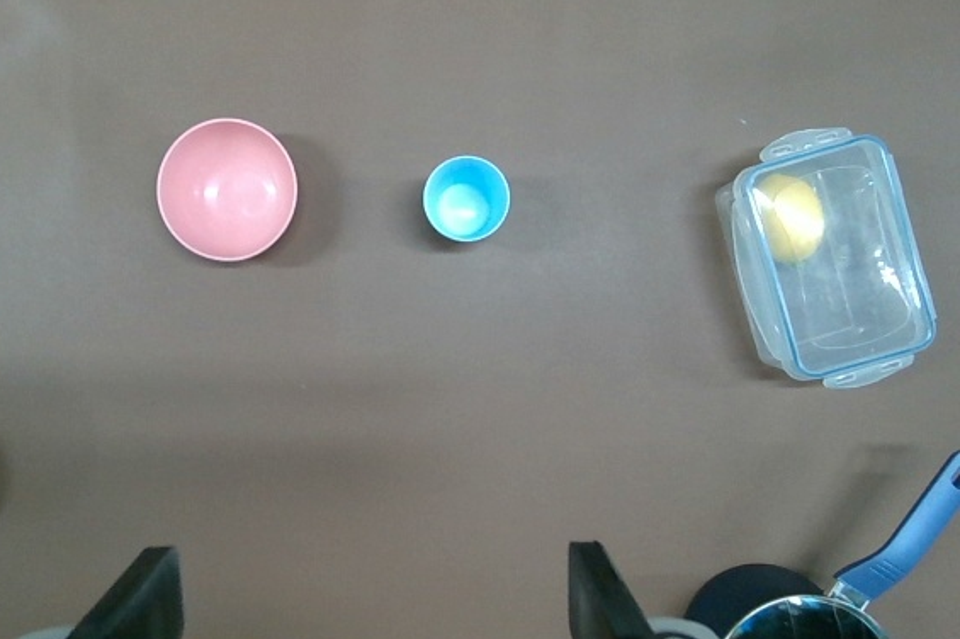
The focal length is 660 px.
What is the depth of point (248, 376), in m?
0.677
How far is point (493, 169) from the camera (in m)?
0.616
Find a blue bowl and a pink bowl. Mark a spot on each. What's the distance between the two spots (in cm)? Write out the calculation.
Blue bowl: pixel (468, 191), depth ≈ 65.4 cm
Pink bowl: pixel (225, 186), depth ≈ 65.7 cm
Gap in the image plane ≈ 24.3 cm
Depth gap = 65.7 - 65.4 = 0.3 cm
Total distance = √(gap in the image plane² + depth gap²) = √(24.3² + 0.3²) = 24.3 cm
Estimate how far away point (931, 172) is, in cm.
64.6
